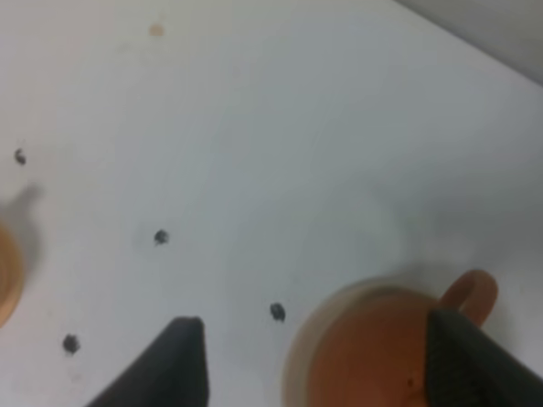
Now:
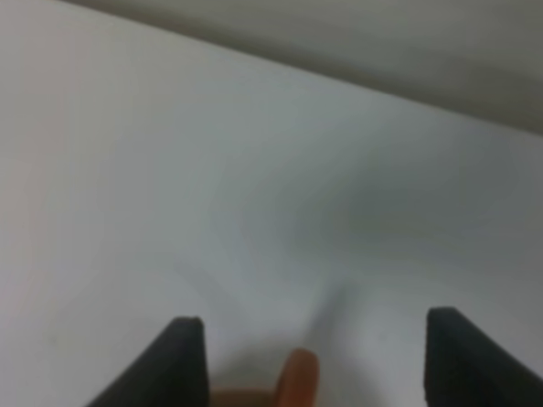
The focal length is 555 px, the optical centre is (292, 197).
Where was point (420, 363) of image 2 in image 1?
[541, 315]
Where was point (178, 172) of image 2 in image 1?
[391, 123]
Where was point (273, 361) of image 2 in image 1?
[431, 279]
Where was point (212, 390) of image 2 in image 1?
[385, 284]
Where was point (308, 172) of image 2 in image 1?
[490, 149]
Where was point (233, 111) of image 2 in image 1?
[443, 88]
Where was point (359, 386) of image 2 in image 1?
[491, 317]
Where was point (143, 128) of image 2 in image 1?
[373, 83]
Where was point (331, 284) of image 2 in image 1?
[487, 238]
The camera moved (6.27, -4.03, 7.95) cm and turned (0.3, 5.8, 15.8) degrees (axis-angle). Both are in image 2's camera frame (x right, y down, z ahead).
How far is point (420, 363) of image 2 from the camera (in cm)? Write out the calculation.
Match in image 1: (541, 315)
Lens distortion: small
With the camera's turn undone = (541, 315) rotated by (-0.3, -5.8, -15.8) degrees = (499, 251)
Disparity in y = 251 - 363 = -112 px
Pixels from centre = 251 - 197 = 54 px
Depth = (focal length * move down - pixels from centre * move ahead) / disparity = (555 * (-4.03) - 54 * 7.95) / (-112) = (-2236.65 - 429.3) / (-112) = -2665.95 / (-112) = 23.8 cm
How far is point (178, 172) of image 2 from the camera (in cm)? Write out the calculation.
Match in image 1: (391, 123)
Lens distortion: small
With the camera's turn undone = (391, 123) rotated by (-0.3, -5.8, -15.8) degrees = (311, 110)
Disparity in x = 311 - 178 = 133 px
Pixels from centre = 311 - 292 = 19 px
Depth = (focal length * move right - pixels from centre * move ahead) / disparity = (555 * 6.27 - 19 * 7.95) / 133 = (3479.85 - 151.05) / 133 = 3328.8 / 133 = 25.0 cm
